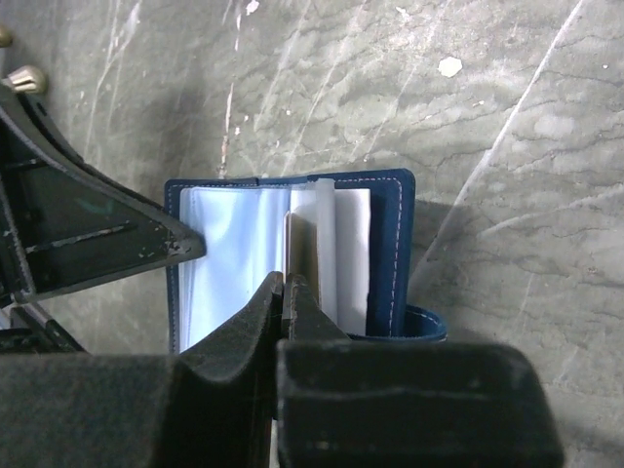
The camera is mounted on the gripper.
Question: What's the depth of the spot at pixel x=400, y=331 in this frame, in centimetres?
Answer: 14.1

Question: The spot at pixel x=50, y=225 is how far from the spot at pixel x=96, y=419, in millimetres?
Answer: 200

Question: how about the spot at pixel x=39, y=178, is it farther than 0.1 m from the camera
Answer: Yes.

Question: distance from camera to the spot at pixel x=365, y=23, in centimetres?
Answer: 16.6

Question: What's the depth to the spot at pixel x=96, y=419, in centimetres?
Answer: 3.0

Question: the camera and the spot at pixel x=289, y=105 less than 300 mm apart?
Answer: Yes.

